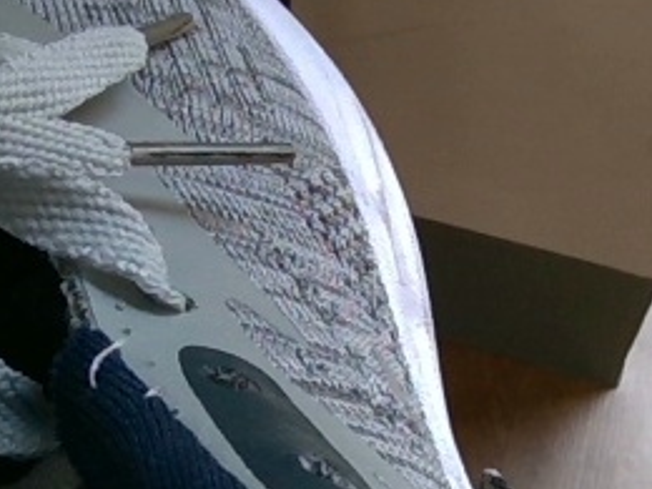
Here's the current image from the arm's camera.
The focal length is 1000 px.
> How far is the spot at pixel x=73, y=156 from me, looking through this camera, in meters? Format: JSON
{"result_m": 0.097}
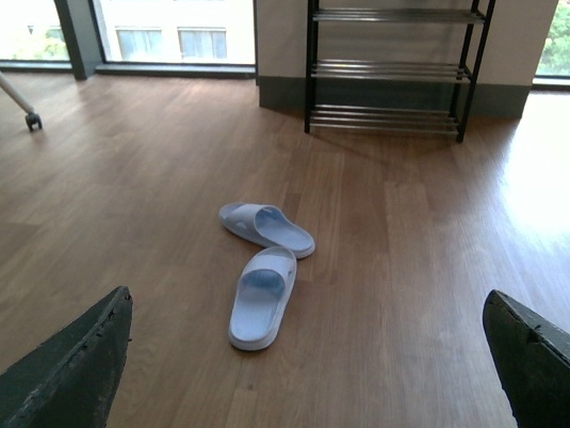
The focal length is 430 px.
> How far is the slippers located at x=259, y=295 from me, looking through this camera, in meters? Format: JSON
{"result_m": 0.755}
